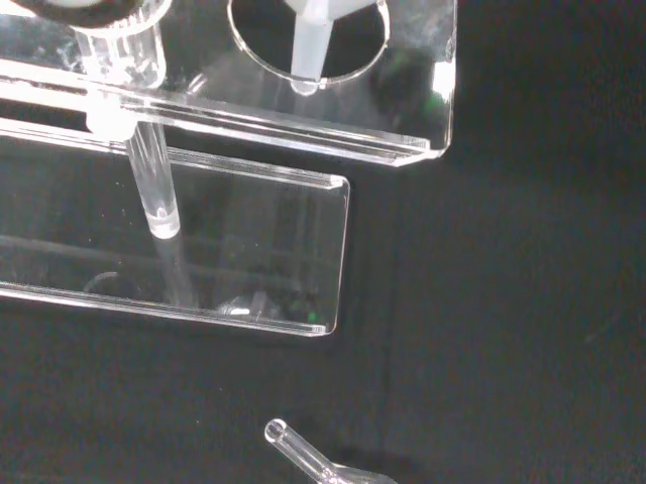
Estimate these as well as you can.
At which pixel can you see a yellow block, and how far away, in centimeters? Not in view
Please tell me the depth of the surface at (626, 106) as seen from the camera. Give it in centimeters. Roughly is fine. Roughly 43 centimeters
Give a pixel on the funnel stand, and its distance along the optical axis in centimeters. (404, 141), 17 centimeters
